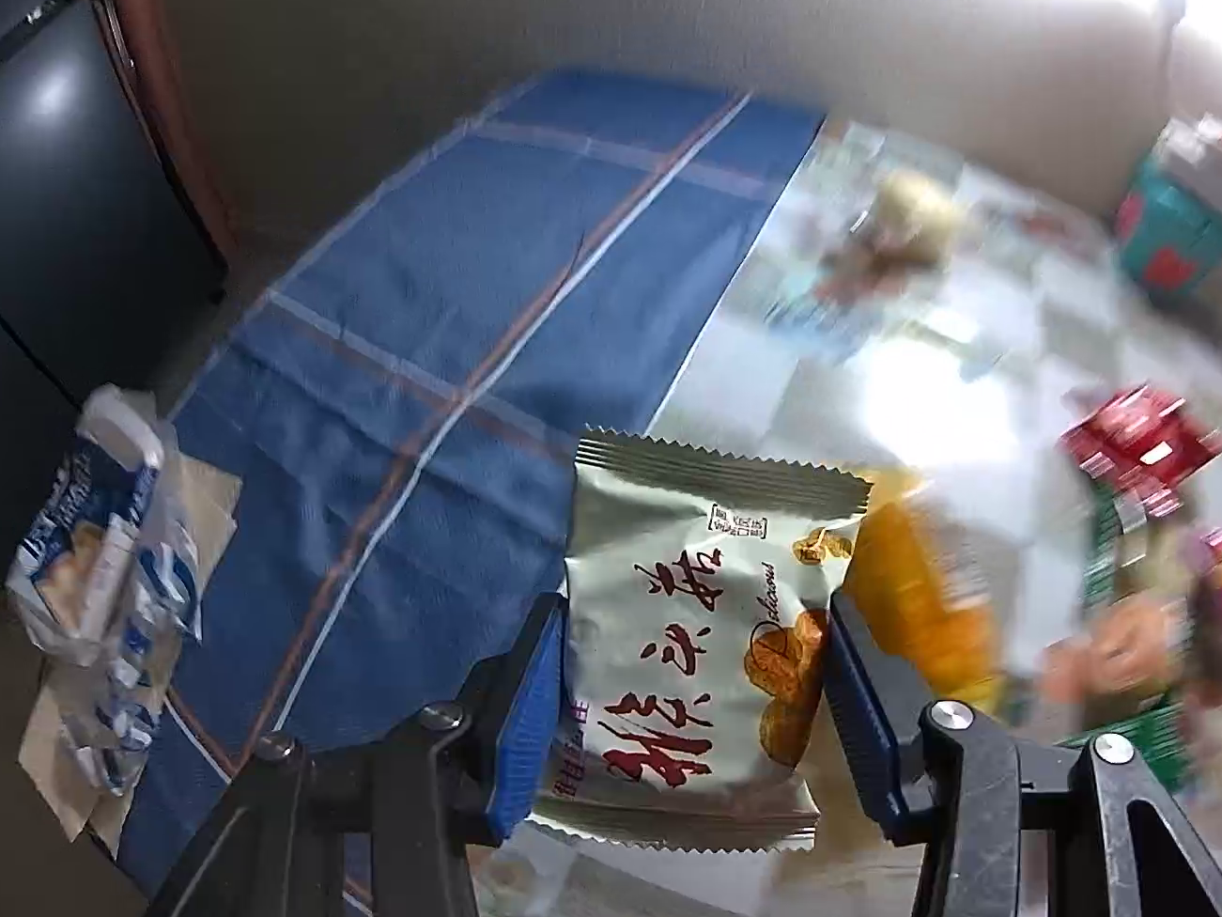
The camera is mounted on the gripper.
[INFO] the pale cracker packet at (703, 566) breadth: 4.8 cm.
